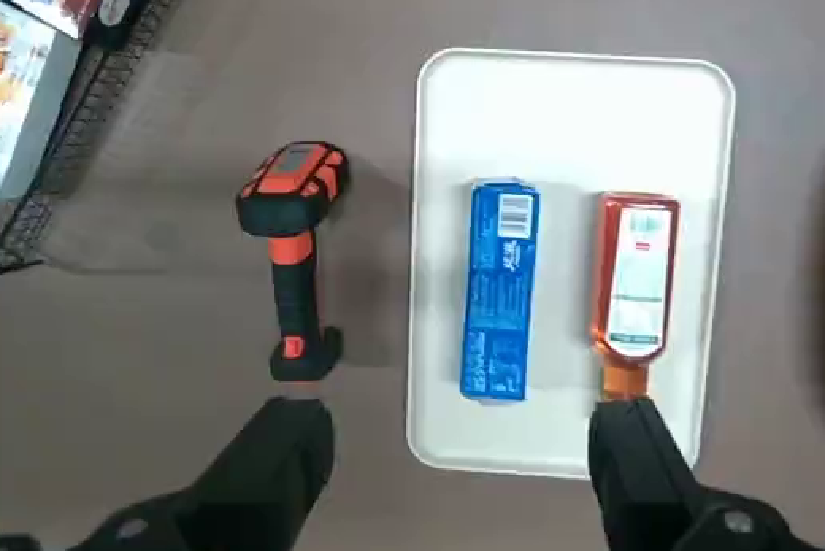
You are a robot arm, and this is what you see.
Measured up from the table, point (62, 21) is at 6.2 cm.
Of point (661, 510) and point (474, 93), point (474, 93) is lower.
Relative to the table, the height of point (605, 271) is 5.1 cm.
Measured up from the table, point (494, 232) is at 5.7 cm.
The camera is 53.2 cm above the table.
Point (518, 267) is 5.7 cm above the table.
